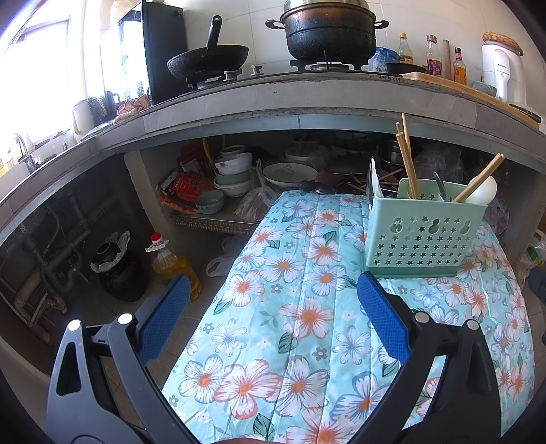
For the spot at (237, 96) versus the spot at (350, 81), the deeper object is the spot at (237, 96).
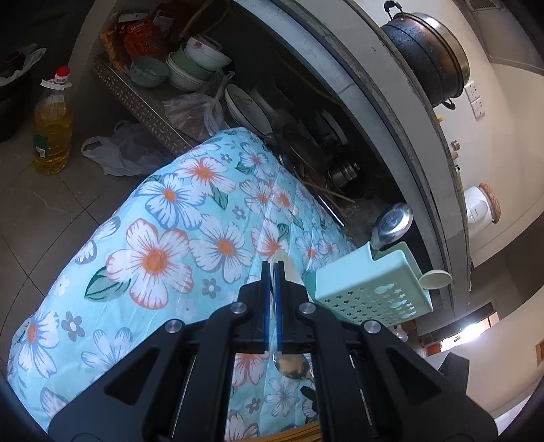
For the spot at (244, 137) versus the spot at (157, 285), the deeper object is the spot at (244, 137).
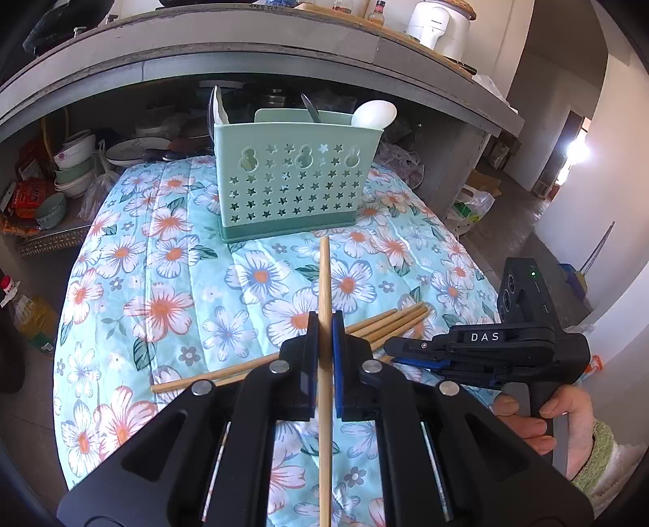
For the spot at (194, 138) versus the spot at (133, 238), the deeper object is the spot at (194, 138).
